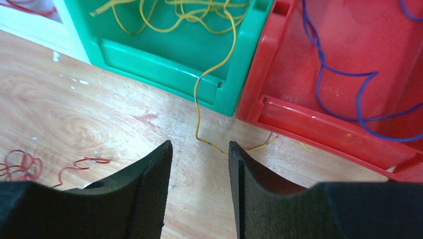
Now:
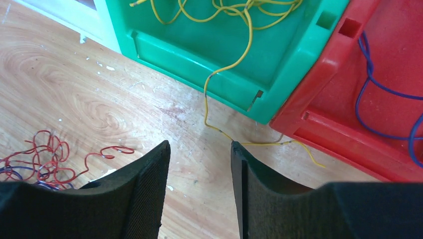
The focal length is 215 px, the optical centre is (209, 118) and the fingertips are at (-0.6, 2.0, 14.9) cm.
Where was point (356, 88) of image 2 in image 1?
[315, 77]
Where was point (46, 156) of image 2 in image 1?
[18, 177]
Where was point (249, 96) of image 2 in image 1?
[212, 90]
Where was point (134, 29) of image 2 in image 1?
[100, 37]
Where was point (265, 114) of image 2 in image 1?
[228, 105]
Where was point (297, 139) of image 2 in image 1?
[267, 128]
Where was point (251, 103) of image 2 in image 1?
[214, 96]
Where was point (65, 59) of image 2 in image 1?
[39, 77]
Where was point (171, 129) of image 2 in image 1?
[146, 135]
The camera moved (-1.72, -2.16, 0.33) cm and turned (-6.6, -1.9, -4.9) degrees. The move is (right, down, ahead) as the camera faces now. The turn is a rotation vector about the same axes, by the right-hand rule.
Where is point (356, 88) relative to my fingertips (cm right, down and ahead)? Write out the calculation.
In image 1: (315, 77)
Lens distortion: small
With the camera's turn undone = (315, 77) rotated by (6.6, 1.9, 4.9) degrees = (331, 60)
Disparity in y = 60 - 88 = -28 px
Pixels from centre = 60 - 118 = -58 px
Depth = (focal length * move down - pixels from centre * move ahead) / disparity = (215 * (-2.16) - (-58) * 0.33) / (-28) = (-464.4 - (-19.14)) / (-28) = -445.26 / (-28) = 15.9 cm
Right of the camera = (x - centre x) * depth / focal length = (356 - 209) * 15.9 / 215 = 10.9 cm
Down from the camera = (y - centre y) * depth / focal length = (88 - 118) * 15.9 / 215 = -2.2 cm
Offset = (right, down, depth) - fingertips = (10.9, -2.2, 15.9) - (-0.6, 2.0, 14.9) = (11.5, -4.2, 1.0) cm
Between the fingers? no
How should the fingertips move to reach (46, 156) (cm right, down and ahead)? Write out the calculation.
In image 1: (18, 177)
Lens distortion: small
With the camera's turn undone = (18, 177) rotated by (6.6, 1.9, 4.9) degrees = (31, 135)
Disparity in y = 135 - 156 = -21 px
Pixels from centre = 135 - 118 = 17 px
Depth = (focal length * move down - pixels from centre * move ahead) / disparity = (215 * (-2.16) - 17 * 0.33) / (-21) = (-464.4 - 5.61) / (-21) = -470.01 / (-21) = 22.4 cm
Right of the camera ~ -17.3 cm
Down from the camera ~ 4.1 cm
Offset = (right, down, depth) - fingertips = (-17.3, 4.1, 22.4) - (-0.6, 2.0, 14.9) = (-16.7, 2.1, 7.5) cm
Between the fingers? no
